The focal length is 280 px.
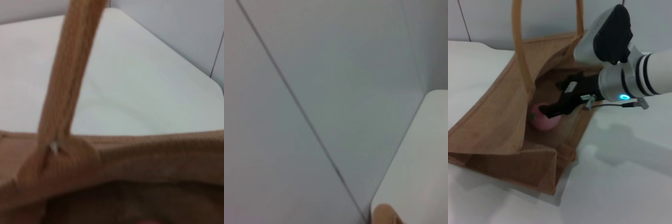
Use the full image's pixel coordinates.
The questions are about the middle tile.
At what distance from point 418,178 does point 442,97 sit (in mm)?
242

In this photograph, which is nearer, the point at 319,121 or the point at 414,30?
the point at 319,121

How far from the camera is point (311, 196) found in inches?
16.90

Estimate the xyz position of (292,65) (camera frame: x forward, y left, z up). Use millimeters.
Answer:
(377, 58, 62)

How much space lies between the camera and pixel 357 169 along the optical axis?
51.9 cm

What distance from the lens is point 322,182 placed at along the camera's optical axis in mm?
447

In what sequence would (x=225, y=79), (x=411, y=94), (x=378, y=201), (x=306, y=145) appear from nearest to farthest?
(x=225, y=79) → (x=306, y=145) → (x=378, y=201) → (x=411, y=94)

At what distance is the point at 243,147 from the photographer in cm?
33.1

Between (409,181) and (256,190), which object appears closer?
(256,190)

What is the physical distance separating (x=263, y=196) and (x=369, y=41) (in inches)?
12.59

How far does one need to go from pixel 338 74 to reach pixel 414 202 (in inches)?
10.58

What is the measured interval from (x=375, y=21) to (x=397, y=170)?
11.70 inches

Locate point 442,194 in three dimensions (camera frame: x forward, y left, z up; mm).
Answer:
(510, -185, -145)

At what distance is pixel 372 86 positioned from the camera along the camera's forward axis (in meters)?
0.539

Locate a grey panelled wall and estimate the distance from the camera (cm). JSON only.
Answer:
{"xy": [292, 93], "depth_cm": 38.2}

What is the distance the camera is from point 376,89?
550 mm

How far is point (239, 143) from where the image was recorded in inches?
12.80

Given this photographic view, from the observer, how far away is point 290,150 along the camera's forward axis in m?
0.389
